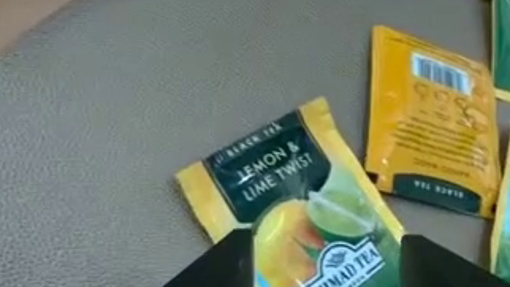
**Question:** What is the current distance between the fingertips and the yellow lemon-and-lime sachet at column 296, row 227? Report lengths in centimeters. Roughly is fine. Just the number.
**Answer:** 7

